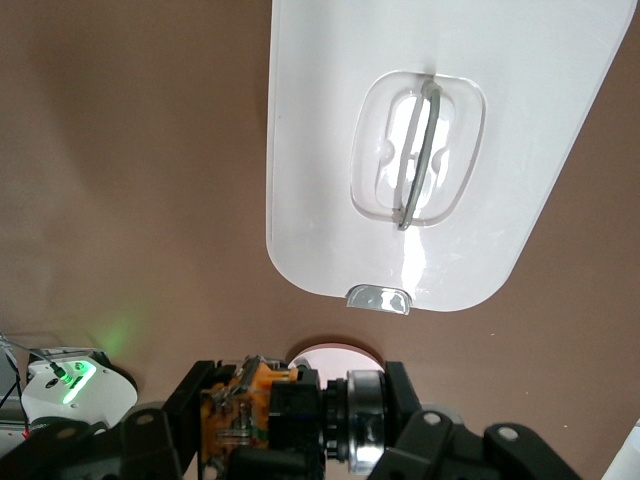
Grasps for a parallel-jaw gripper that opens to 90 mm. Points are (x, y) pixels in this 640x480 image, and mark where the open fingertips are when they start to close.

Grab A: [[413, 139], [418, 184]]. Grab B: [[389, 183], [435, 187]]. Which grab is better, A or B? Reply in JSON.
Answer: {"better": "B", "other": "too_narrow"}

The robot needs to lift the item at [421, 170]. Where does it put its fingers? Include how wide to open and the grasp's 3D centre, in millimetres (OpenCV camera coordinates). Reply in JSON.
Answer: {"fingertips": [[396, 165], [434, 170]], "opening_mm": 30, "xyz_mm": [72, -60, 305]}

